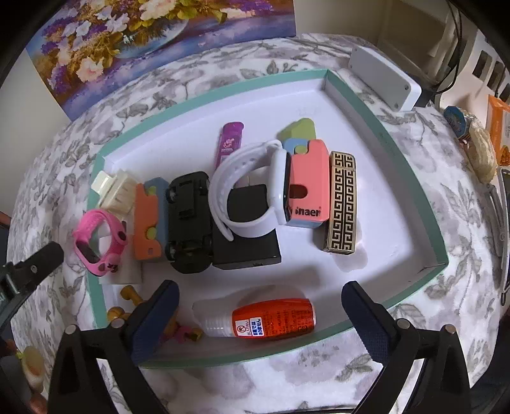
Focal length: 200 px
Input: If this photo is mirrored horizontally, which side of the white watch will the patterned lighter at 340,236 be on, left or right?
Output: left
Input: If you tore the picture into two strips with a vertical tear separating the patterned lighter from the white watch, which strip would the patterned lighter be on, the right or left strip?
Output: right
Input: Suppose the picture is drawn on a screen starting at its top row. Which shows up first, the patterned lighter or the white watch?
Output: the white watch
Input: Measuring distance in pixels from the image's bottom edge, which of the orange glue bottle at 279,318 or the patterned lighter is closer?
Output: the orange glue bottle
